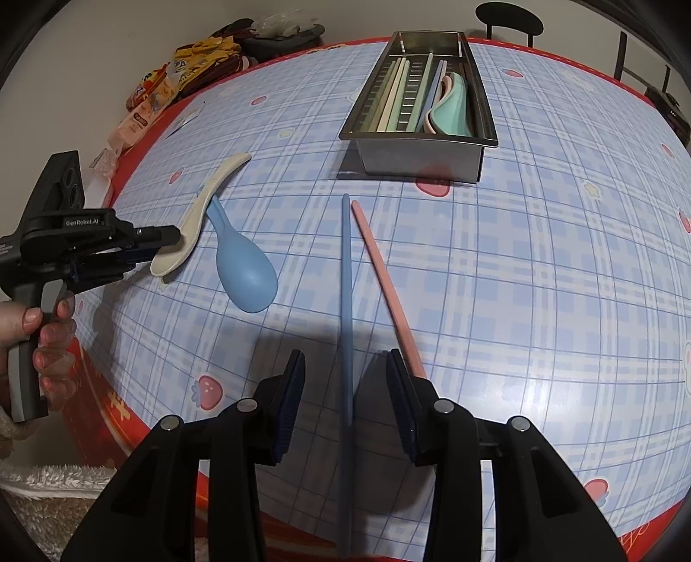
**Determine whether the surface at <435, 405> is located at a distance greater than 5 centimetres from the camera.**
Yes

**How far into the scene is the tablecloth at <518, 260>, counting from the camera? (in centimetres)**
13.0 centimetres

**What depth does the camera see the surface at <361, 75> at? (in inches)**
10.3 inches

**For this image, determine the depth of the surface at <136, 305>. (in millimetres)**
213 millimetres

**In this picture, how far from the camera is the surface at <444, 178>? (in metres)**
0.163 metres

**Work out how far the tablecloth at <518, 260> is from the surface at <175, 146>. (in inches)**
19.7 inches

